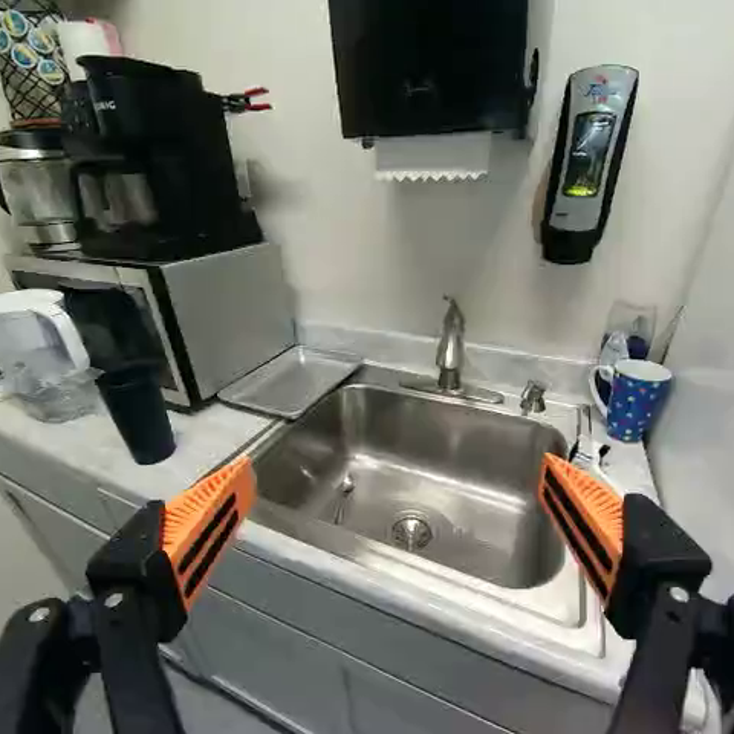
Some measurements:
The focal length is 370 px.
Sliding the camera sideways to get the dark tumbler out of the shot quickest, which way should it move, left or right?
A) right B) left
A) right
Sweeping across the picture rightward, which of the dark tumbler or the blue dotted mug gets touched last?
A) the dark tumbler B) the blue dotted mug
B) the blue dotted mug
Which way, left or right, should the robot turn its wrist to bring the blue dotted mug to the middle of the picture?
A) right B) left
A) right
If the goal is to get the microwave at (211, 317) farther from the photo's vertical midline, should I tap its left or right side?
A) right B) left
A) right
